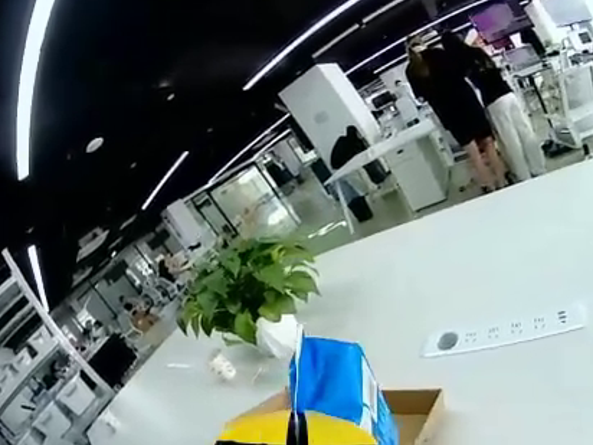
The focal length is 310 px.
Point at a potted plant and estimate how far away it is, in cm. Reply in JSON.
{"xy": [254, 280], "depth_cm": 71.5}
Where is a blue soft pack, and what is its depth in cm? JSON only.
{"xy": [331, 379], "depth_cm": 12.4}
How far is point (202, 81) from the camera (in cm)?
317.9
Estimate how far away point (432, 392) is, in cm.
36.0
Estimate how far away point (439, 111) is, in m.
2.205
